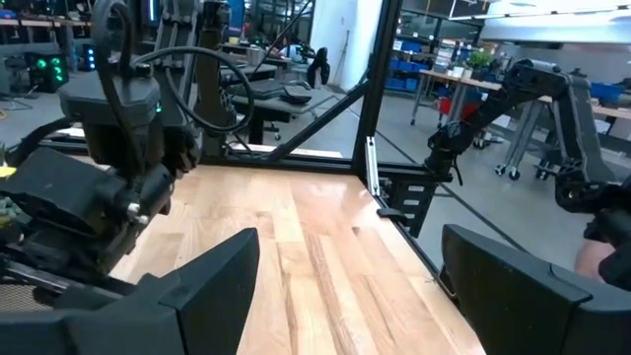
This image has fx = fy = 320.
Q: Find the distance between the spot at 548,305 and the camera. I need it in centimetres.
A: Somewhere near 6.3 cm.
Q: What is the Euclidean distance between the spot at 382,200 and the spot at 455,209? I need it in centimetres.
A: Close to 235.0 cm.
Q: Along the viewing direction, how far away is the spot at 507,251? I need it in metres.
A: Roughly 0.081 m from the viewpoint.
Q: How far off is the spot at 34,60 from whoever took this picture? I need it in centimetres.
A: Its depth is about 398.5 cm.
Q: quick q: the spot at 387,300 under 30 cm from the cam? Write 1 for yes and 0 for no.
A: 0
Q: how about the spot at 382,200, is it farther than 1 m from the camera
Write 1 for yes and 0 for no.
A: 0
